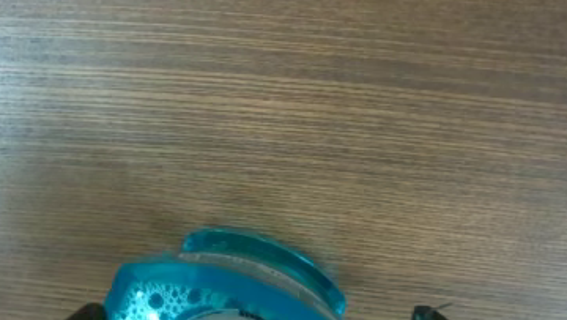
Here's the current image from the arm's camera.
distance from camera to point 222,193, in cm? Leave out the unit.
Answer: 25.9
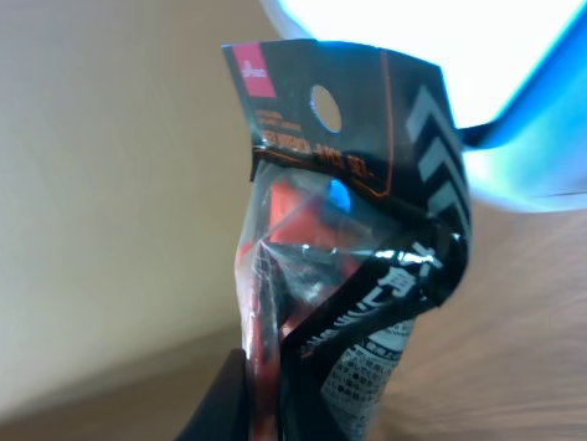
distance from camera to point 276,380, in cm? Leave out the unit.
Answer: 8.0
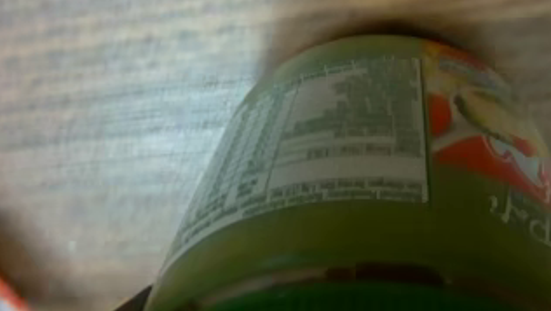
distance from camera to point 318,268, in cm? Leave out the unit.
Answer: 6.4
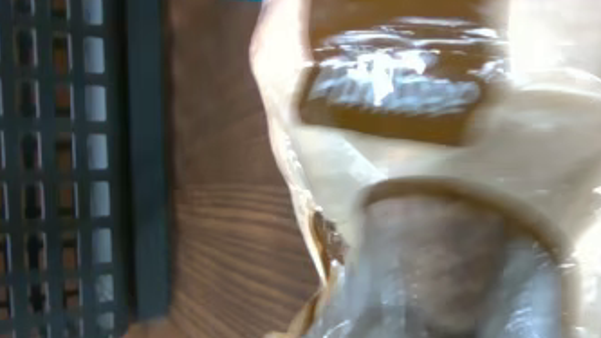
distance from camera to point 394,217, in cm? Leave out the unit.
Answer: 13.5
